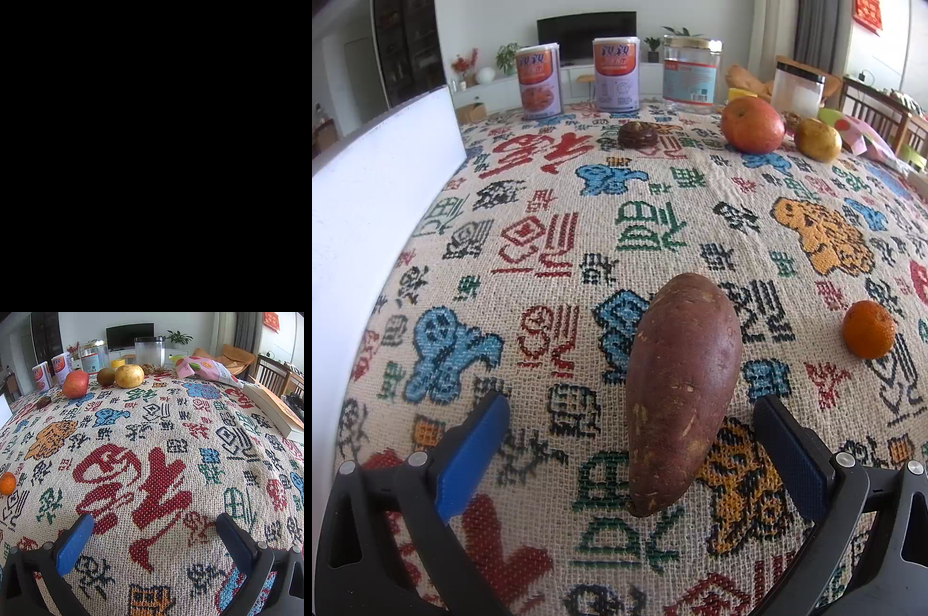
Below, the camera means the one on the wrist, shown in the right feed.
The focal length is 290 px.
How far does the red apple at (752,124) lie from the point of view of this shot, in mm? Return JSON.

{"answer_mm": 223}

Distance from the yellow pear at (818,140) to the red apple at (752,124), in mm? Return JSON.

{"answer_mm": 118}

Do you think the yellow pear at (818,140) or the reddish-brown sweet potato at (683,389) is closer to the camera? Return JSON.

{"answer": "reddish-brown sweet potato"}

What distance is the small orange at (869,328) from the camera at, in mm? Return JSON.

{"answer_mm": 105}

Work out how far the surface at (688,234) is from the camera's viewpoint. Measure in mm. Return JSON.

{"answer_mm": 176}

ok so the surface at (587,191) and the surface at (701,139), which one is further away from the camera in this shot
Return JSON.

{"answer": "surface at (701,139)"}

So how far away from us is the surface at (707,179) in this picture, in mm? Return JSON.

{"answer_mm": 219}

